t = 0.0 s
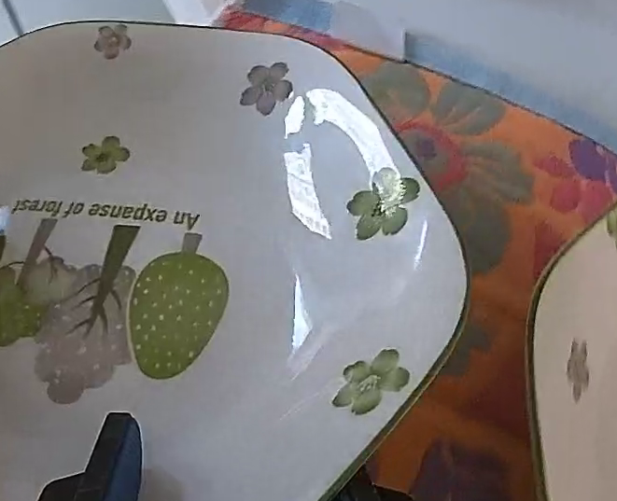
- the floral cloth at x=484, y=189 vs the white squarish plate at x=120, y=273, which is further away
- the floral cloth
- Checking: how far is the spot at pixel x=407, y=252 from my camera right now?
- 0.130 metres
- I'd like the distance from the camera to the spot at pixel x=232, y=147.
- 0.161 metres
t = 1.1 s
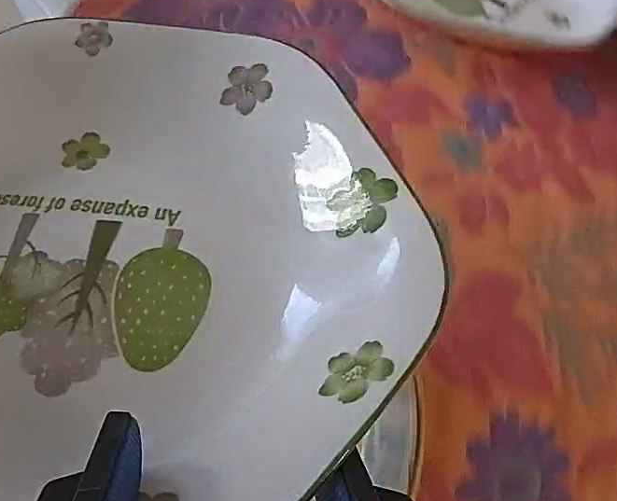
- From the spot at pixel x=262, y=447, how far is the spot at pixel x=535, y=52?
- 0.272 metres
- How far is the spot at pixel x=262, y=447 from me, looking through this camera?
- 0.114 metres
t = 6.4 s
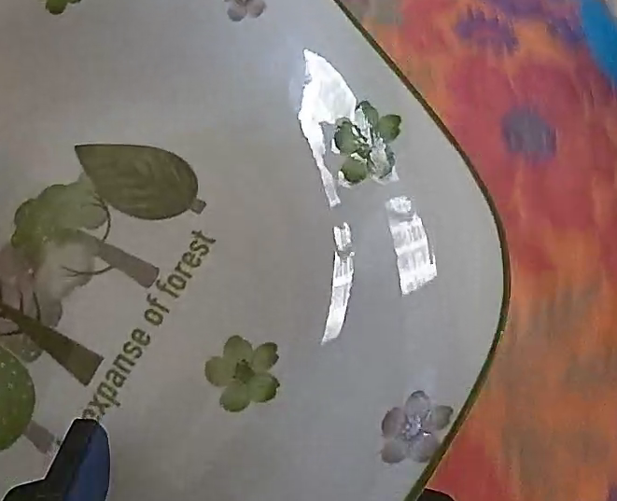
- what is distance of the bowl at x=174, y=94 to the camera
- 0.144 metres
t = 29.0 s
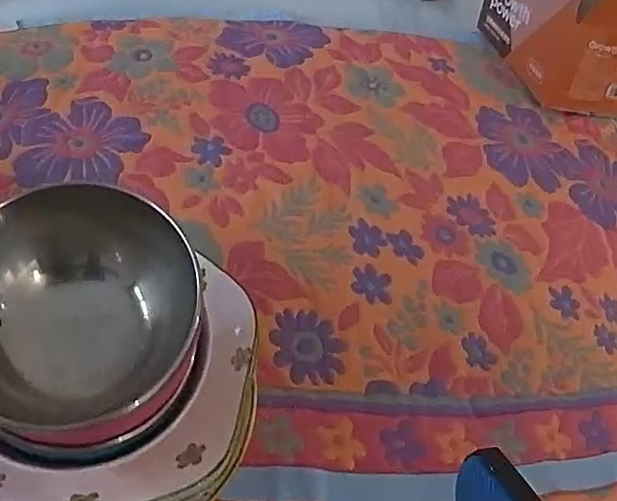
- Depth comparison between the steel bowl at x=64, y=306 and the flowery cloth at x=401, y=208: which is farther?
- the flowery cloth
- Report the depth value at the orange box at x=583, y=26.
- 0.484 metres
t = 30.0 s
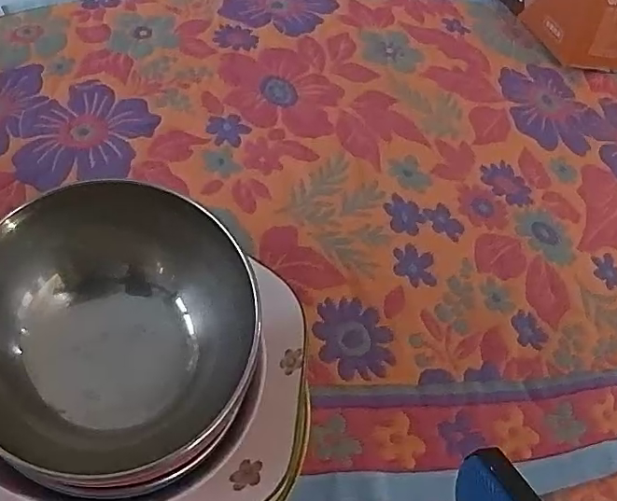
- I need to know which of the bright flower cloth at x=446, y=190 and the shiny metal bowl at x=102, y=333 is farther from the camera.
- the bright flower cloth
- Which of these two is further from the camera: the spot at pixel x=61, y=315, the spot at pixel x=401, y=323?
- the spot at pixel x=401, y=323
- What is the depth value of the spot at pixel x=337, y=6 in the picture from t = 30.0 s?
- 0.531 metres
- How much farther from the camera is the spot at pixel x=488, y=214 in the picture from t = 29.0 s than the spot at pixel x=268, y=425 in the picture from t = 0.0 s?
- 0.341 metres
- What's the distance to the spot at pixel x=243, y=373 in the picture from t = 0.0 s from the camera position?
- 0.132 metres
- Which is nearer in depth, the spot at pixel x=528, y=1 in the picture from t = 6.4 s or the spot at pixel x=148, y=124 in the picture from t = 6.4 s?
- the spot at pixel x=148, y=124 in the picture from t = 6.4 s
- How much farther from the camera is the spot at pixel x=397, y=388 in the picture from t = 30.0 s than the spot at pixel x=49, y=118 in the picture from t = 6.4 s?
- 0.175 metres
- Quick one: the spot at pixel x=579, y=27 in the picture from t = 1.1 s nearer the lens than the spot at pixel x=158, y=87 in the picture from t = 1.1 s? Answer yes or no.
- no
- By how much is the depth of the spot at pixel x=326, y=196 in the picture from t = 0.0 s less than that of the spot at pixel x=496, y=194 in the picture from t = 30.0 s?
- 0.270 metres
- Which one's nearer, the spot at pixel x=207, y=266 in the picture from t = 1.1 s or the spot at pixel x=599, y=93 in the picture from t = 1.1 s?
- the spot at pixel x=207, y=266 in the picture from t = 1.1 s
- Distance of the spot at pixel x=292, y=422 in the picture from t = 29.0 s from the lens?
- 0.329 metres
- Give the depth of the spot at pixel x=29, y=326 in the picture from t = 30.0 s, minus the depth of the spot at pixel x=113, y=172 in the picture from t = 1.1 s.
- 0.041 metres
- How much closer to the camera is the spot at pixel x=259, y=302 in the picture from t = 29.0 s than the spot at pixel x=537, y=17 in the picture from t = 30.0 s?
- 0.169 metres
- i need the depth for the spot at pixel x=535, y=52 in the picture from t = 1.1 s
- 0.293 metres
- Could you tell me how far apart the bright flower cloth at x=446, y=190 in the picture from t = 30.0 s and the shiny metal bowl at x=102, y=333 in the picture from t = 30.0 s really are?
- 0.279 metres
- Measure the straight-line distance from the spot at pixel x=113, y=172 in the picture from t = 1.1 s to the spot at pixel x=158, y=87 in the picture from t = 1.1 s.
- 0.030 metres
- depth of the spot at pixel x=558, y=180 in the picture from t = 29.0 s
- 0.506 metres
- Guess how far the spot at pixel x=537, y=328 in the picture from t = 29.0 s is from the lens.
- 0.400 metres
